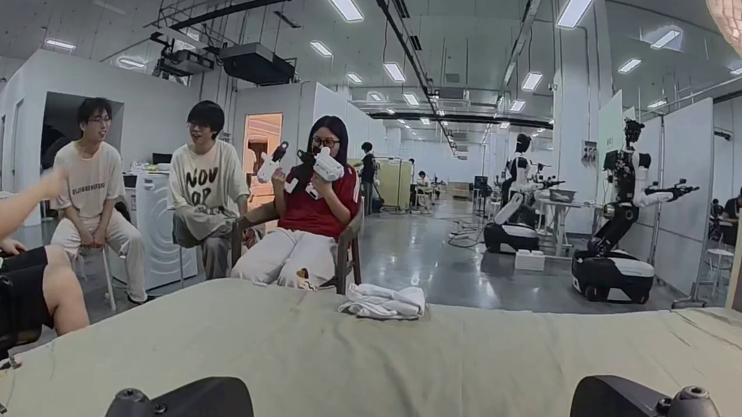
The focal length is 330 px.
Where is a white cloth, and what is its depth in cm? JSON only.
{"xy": [373, 302], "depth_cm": 90.0}
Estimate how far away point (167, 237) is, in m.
2.01
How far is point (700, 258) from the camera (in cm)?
207.5
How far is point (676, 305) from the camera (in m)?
2.13
